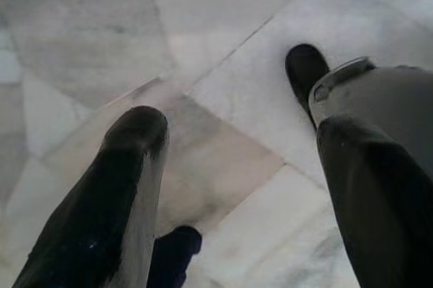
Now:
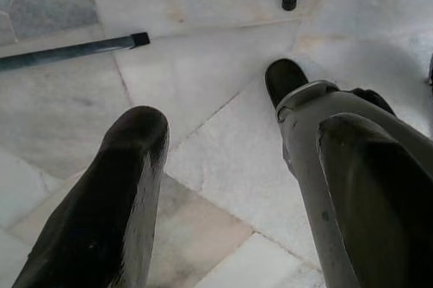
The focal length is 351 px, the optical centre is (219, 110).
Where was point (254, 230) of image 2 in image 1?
[284, 163]
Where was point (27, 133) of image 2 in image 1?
[60, 62]
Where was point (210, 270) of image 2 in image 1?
[239, 203]
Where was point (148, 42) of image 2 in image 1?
out of view
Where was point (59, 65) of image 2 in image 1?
out of view
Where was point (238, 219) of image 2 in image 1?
[268, 151]
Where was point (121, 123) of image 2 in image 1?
on the gripper
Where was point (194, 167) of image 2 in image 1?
[225, 95]
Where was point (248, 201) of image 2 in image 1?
[279, 132]
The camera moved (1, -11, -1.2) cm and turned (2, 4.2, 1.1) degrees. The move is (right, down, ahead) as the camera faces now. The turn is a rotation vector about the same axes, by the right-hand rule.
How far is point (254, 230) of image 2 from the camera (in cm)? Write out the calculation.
Match in image 1: (284, 163)
Lens distortion: small
Without the rotation = (284, 163) rotated by (-2, -4.2, -1.1) degrees = (259, 174)
Parallax in y = 174 - 230 = -56 px
Pixels from centre = 174 - 110 = 64 px
Depth = (focal length × move down - pixels from centre × move ahead) / parallax = (351 × (-11) - 64 × (-1.2)) / (-56) = (-3861 - (-76.8)) / (-56) = -3784.2 / (-56) = 67.6 cm
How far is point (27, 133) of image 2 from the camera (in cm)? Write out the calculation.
Match in image 1: (60, 62)
Lens distortion: small
Without the rotation = (60, 62) rotated by (-2, -4.2, -1.1) degrees = (28, 76)
Parallax in y = 76 - 133 = -57 px
Pixels from centre = 76 - 110 = -34 px
Depth = (focal length × move down - pixels from centre × move ahead) / parallax = (351 × (-11) - (-34) × (-1.2)) / (-57) = (-3861 - 40.8) / (-57) = -3901.8 / (-57) = 68.5 cm
